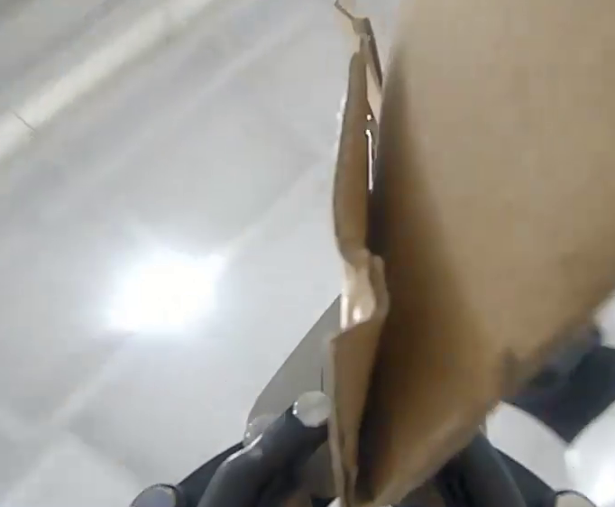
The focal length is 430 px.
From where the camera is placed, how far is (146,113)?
3475 millimetres

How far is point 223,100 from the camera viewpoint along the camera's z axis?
3534mm

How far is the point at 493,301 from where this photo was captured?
5.5 centimetres

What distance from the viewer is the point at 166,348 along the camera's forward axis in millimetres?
3573

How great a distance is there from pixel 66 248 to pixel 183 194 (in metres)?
0.98

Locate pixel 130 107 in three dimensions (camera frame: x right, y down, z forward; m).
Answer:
(-1.321, -1.116, 3.468)

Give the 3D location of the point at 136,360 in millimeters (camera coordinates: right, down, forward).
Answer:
(-1356, 854, 3555)

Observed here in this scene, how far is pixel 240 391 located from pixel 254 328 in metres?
0.56

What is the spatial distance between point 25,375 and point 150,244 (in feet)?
4.68

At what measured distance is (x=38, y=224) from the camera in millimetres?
3389

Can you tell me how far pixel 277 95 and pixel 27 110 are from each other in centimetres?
183.2

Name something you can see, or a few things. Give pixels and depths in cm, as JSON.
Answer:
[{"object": "carton", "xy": [576, 103], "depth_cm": 4.8}]

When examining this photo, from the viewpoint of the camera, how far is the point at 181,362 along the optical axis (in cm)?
359.3

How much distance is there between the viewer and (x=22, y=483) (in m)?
3.47

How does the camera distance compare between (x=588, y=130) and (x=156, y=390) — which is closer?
(x=588, y=130)

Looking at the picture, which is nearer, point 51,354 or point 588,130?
point 588,130

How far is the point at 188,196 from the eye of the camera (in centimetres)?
352.6
